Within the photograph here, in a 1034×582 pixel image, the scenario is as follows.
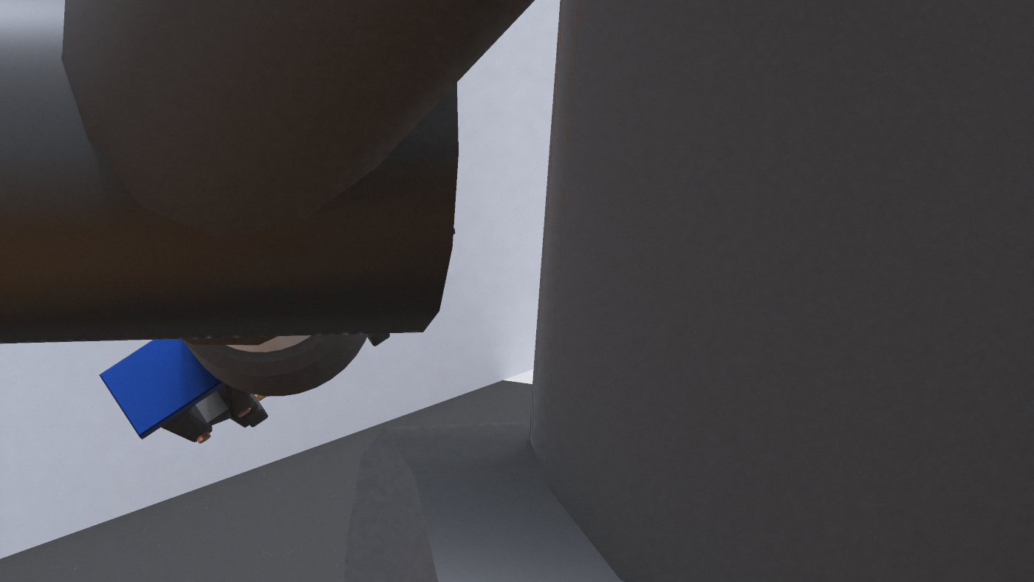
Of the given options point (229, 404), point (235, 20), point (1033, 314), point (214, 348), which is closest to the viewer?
point (1033, 314)

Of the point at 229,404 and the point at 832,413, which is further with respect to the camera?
the point at 229,404

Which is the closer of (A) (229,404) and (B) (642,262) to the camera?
(B) (642,262)

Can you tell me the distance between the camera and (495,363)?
16.433 feet

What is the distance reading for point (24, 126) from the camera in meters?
0.420

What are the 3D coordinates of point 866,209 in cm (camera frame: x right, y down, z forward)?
(3.4, -0.8, 21.0)

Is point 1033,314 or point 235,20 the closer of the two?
point 1033,314

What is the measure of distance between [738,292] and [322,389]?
4256 millimetres

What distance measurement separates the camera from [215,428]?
4169 mm

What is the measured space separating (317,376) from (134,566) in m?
3.156

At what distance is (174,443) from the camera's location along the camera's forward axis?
13.361 ft

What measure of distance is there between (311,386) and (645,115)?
1.387 feet

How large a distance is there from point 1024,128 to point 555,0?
4871 mm

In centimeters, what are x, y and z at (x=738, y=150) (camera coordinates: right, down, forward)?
(2.1, -1.4, 21.3)

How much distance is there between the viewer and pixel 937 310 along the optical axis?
213mm

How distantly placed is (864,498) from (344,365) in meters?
0.422

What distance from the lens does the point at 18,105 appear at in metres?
0.419

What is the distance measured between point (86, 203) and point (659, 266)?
0.746 ft

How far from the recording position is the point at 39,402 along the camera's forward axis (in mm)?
3753

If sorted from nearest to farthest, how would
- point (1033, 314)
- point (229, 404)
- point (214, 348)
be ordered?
point (1033, 314) → point (214, 348) → point (229, 404)

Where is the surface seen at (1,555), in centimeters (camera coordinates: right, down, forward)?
(-87.5, 45.0, 372.1)

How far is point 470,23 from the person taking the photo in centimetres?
34.8

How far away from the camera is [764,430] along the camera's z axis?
220mm
